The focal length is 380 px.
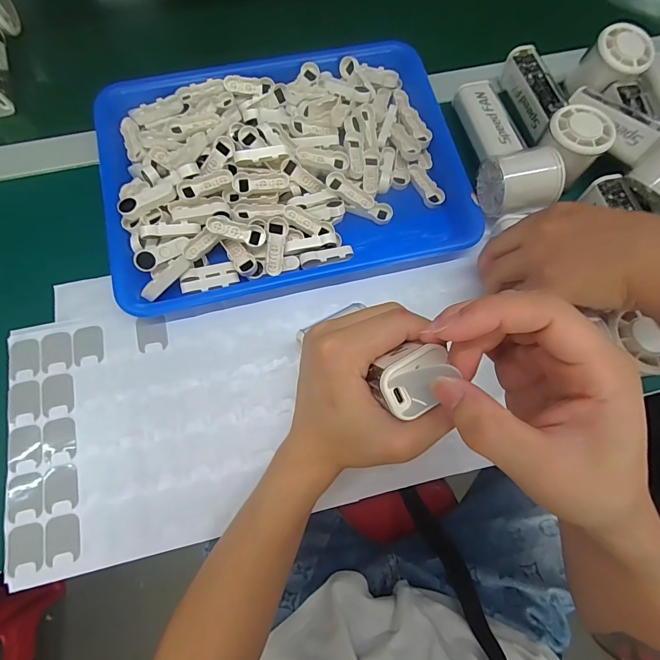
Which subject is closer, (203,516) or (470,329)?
(470,329)

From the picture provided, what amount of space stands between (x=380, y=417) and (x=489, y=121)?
33.4 cm

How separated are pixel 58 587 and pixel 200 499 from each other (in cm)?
90.8

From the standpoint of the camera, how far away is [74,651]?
860 millimetres

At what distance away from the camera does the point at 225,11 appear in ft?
2.619

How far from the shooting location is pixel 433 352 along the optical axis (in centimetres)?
18.7

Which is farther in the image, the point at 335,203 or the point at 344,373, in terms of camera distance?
the point at 335,203

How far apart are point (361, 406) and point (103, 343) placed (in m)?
0.252

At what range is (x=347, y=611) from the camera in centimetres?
40.2

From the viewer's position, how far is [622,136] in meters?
0.354

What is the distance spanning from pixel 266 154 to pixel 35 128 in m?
0.285

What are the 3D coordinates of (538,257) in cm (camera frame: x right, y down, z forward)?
(15.3, -5.3, 27.7)

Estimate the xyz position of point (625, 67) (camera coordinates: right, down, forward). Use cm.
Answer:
(28.8, -25.6, 37.0)

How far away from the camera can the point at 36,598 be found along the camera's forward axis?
83.9 centimetres

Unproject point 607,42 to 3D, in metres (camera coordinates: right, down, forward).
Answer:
(0.270, -0.280, 0.369)

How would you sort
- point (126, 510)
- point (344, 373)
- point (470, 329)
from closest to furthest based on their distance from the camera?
point (470, 329)
point (344, 373)
point (126, 510)

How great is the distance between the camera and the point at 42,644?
0.808 m

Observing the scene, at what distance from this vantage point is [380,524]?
540 mm

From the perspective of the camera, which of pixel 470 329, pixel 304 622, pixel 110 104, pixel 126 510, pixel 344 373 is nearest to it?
pixel 470 329

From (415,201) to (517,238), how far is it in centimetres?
12.3

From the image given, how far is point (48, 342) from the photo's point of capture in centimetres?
32.6

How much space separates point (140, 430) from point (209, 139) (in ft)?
0.886

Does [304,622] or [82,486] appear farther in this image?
[304,622]
